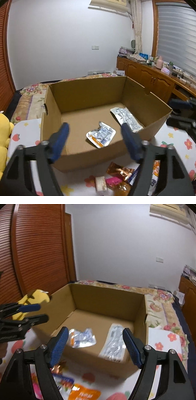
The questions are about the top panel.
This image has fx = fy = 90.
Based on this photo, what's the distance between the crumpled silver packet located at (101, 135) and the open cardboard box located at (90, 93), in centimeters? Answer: Estimated: 15.7 cm.
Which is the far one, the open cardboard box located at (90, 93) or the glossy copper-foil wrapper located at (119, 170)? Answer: The open cardboard box, by depth.
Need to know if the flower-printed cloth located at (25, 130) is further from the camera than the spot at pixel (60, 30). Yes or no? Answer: No
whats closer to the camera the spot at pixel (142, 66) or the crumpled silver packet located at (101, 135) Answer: The crumpled silver packet located at (101, 135) is closer.
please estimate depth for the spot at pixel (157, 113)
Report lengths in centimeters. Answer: Somewhere near 23.8 cm.
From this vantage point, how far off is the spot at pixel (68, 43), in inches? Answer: Somewhere near 62.1 in.
